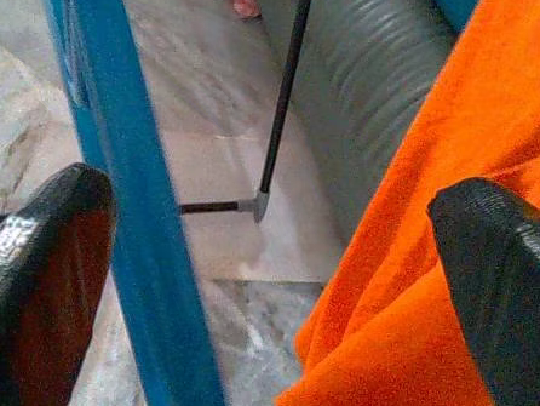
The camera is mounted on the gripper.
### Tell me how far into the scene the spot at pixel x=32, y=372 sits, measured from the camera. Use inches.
2.5 in

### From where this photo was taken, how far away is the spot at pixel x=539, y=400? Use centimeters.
7.5 cm

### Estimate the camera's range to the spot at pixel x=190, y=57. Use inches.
40.6 in

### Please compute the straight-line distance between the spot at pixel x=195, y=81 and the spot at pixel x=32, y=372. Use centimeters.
98.6 cm

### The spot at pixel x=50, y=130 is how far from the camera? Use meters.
0.854 m

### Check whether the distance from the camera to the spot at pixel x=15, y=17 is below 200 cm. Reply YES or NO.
YES

